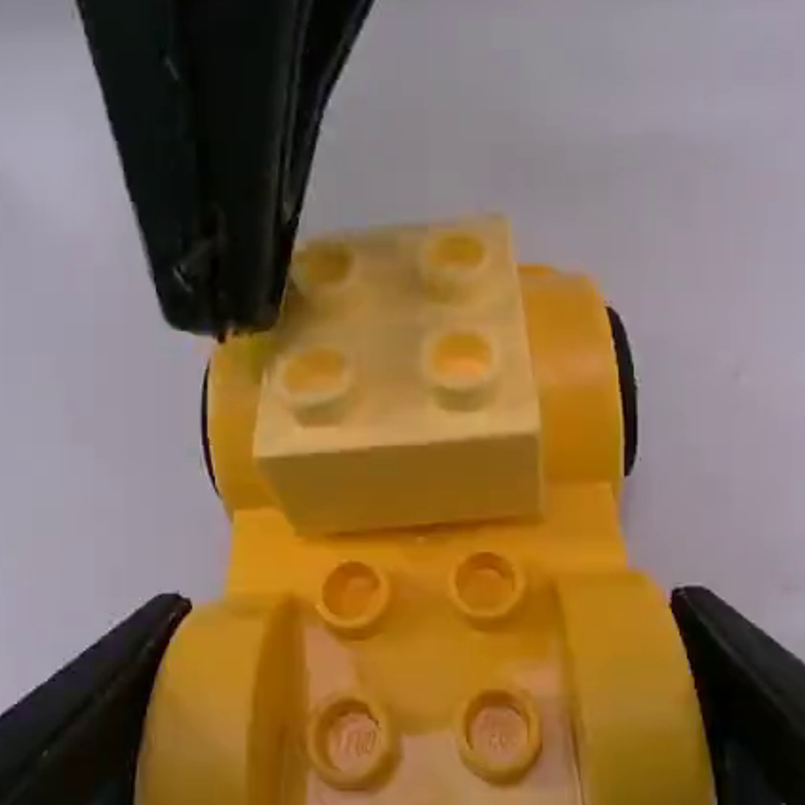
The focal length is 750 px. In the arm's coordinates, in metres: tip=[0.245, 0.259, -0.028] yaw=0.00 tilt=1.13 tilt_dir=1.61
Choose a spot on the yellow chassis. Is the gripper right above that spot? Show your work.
Yellow chassis: pixel (431, 556)
Going straight down, the gripper lands at: (435, 636)
Offset right in the image ≈ 0.000 m
Offset up in the image ≈ 0.008 m
Image right, in the arm's axes = (cos(yaw), sin(yaw)) = (cos(0.00), sin(0.00)) = (1.000, 0.000)
Image up, in the arm's axes = (-sin(yaw), cos(yaw)) = (0.000, 1.000)
Move = offset right × image right + offset up × image up = 0.000 × (1.000, 0.000) + 0.008 × (0.000, 1.000) = (0.000, 0.008) m
New position = tip + move = (0.245, 0.259) + (0.000, 0.008) = (0.245, 0.267) m
Length of the move = √(0.000² + 0.008²) = 0.008 m
Lined up (within 0.02 m)? 0.008 < 0.02, so yes
